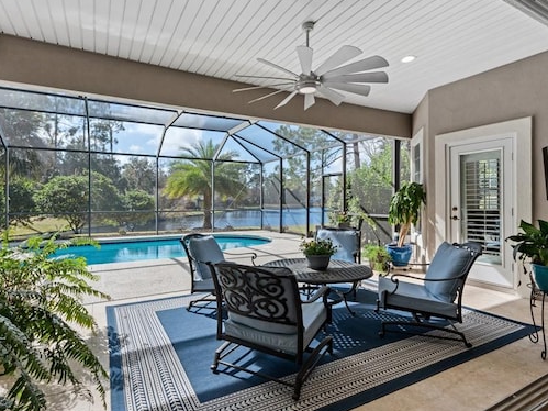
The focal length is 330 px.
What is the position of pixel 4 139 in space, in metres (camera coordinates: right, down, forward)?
(-6.54, -1.61, 7.65)

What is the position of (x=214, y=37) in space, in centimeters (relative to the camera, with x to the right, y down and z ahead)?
(-64, -178, 344)

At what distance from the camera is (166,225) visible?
34.3 feet

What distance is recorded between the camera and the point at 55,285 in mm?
2388

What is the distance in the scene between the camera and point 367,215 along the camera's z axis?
7.44 meters

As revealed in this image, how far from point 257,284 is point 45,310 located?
1199mm

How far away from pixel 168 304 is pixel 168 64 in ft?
9.86

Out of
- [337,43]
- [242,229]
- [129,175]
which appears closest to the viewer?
[337,43]

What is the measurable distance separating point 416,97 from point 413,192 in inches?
64.0

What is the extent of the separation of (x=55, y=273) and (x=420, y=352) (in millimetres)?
3040

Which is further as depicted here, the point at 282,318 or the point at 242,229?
the point at 242,229

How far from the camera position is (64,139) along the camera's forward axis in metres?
8.57

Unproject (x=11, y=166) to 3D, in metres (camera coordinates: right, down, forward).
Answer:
(-6.70, -0.99, 8.04)

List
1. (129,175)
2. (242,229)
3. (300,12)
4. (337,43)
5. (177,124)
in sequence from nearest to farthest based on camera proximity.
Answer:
(300,12)
(337,43)
(177,124)
(129,175)
(242,229)

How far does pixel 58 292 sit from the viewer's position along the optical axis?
7.58ft

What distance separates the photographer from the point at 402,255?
588cm

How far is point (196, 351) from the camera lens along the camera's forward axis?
2803mm

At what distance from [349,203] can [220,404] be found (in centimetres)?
648

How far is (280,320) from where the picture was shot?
2260 millimetres

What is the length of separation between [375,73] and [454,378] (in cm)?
264

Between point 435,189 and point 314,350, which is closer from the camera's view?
point 314,350

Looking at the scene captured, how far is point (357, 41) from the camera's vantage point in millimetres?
3617

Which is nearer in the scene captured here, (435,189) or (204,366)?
(204,366)
